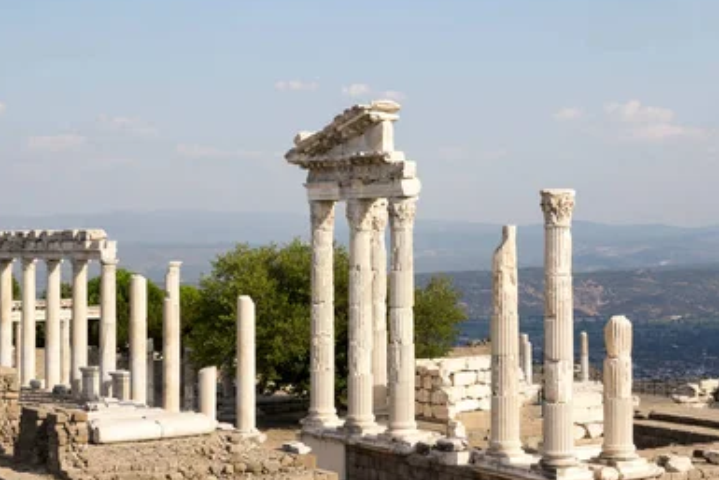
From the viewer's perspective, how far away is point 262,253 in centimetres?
4750

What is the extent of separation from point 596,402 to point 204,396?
41.2 feet

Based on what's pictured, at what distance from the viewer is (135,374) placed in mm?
37411

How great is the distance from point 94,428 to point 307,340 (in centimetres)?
1974

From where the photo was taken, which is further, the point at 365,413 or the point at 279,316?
the point at 279,316

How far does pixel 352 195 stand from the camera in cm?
2992

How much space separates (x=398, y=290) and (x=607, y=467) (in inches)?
250

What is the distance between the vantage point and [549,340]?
24401mm

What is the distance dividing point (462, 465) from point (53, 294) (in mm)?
17459

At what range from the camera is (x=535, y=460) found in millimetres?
24817

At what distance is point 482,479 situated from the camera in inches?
1005

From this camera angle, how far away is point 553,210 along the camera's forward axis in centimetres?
2406

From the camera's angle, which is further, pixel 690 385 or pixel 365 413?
pixel 690 385

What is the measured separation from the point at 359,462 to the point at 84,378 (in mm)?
9583

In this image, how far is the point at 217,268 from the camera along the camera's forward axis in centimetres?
4831

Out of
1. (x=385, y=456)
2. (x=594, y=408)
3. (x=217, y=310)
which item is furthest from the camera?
(x=217, y=310)

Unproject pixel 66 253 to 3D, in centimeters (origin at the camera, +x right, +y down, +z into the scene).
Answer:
(-797, 35, 3881)

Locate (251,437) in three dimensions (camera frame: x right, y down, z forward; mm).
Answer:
(-2081, 3807, 27486)

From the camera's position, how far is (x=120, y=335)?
6016 cm

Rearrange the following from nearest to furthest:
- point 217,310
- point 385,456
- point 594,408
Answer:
point 385,456
point 594,408
point 217,310

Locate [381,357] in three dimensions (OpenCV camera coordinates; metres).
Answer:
(0.49, 2.57, 31.12)

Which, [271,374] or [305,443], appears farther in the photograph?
[271,374]

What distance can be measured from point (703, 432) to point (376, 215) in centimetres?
894
